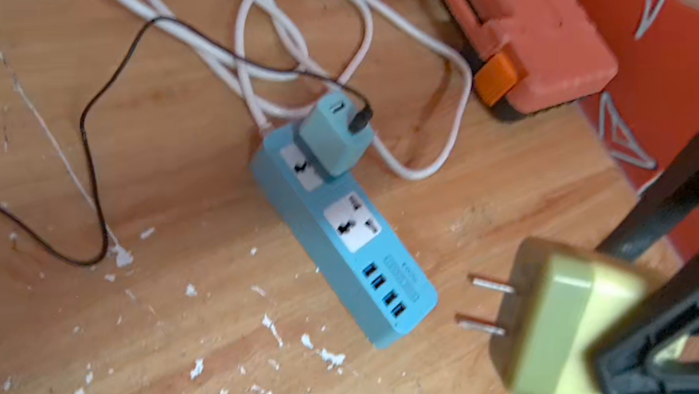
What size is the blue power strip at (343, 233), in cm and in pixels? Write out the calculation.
Physical size ≈ 15.7 cm
Edges: (270, 132), (412, 328)
Size in the image = √((412 - 270)² + (328 - 132)²) = 242 px
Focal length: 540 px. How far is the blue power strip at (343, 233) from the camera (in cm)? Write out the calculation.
Depth = focal length × physical size / size in the image = 540 × 15.7 / 242 = 35.0 cm
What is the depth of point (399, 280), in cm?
36.7
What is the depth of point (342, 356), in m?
0.36
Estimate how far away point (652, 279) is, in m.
0.17
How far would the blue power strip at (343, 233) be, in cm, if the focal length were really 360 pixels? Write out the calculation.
Depth = focal length × physical size / size in the image = 360 × 15.7 / 242 = 23.4 cm
